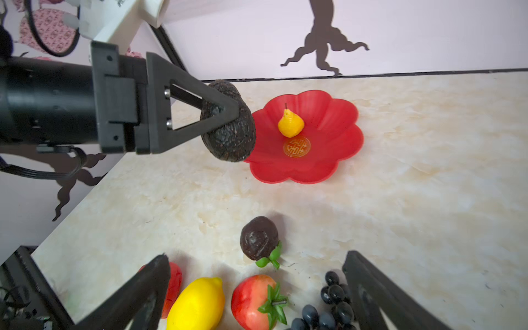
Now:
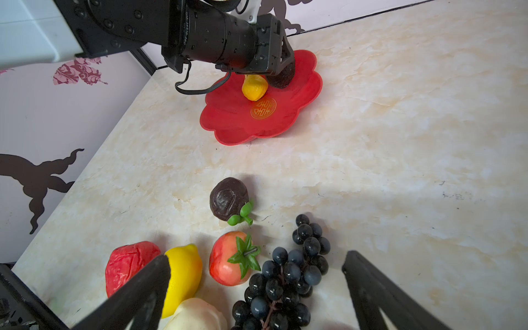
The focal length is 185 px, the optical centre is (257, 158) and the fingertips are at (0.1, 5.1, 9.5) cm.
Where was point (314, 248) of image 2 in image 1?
[348, 316]
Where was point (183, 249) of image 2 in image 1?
[209, 282]
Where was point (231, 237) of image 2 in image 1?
[261, 282]
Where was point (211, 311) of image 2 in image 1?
out of view
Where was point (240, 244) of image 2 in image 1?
[270, 293]
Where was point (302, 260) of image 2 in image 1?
[333, 326]
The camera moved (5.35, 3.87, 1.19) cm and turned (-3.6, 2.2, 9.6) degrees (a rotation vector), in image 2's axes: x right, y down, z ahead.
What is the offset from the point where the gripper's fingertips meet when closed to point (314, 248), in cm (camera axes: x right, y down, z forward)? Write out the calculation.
Match in image 1: (348, 316)
Lens distortion: small
With the camera's turn undone = (348, 316) rotated by (3.6, -2.2, -9.6) degrees = (358, 279)
Parallax in x = 358 − 314 = 44 px
Pixels from centre = 358 − 257 = 101 px
Depth = (focal length × move right − pixels from centre × move ahead) / parallax = (185 × 5.35 − 101 × 1.19) / 44 = (989.75 − 120.19) / 44 = 869.56 / 44 = 19.8 cm
Right of the camera ≈ 6.2 cm
Down from the camera ≈ 9.0 cm
From the fingertips = (right, down, depth) − fingertips = (6.2, 9.0, 19.8) − (0.1, 5.1, 9.5) = (6.1, 3.9, 10.3) cm
Between the fingers? no
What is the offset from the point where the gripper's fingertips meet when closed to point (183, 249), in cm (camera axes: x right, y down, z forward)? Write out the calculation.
Match in image 1: (209, 282)
Lens distortion: small
With the camera's turn undone = (209, 282) rotated by (3.6, -2.2, -9.6) degrees = (223, 273)
Parallax in x = 223 − 183 = 40 px
Pixels from centre = 223 − 257 = -34 px
Depth = (focal length × move right − pixels from centre × move ahead) / parallax = (185 × 5.35 − (-34) × 1.19) / 40 = (989.75 − (-40.46)) / 40 = 1030.21 / 40 = 25.8 cm
Right of the camera ≈ -10.3 cm
Down from the camera ≈ 11.8 cm
From the fingertips = (right, down, depth) − fingertips = (-10.3, 11.8, 25.8) − (0.1, 5.1, 9.5) = (-10.4, 6.7, 16.3) cm
Between the fingers? no
